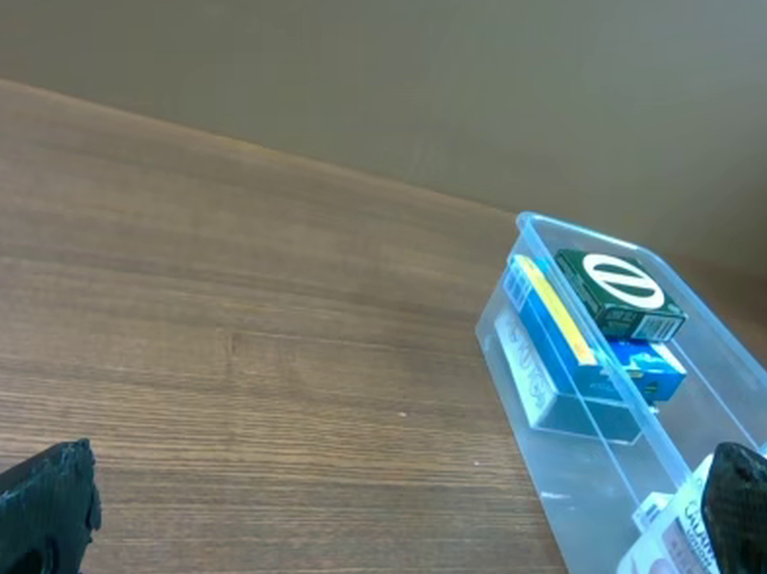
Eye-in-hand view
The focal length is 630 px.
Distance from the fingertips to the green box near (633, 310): 318 mm.
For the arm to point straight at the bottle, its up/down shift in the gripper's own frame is 163 mm down.
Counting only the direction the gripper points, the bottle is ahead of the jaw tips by 107 mm.
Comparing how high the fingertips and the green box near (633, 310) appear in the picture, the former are lower.
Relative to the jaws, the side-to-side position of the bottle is 111 mm right.
